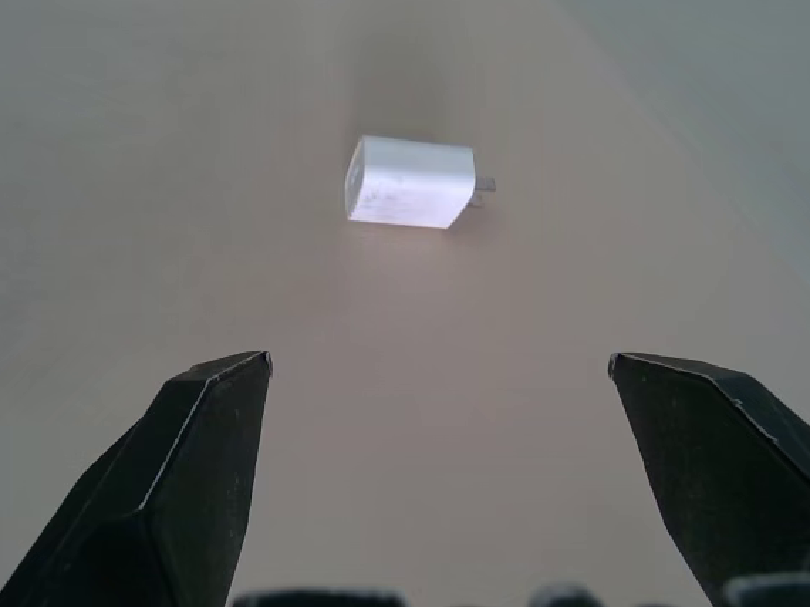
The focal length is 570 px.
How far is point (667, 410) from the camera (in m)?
0.086
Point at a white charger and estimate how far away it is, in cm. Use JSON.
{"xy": [400, 181], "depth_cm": 23.0}
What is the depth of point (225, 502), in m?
0.078
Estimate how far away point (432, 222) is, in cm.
25.7
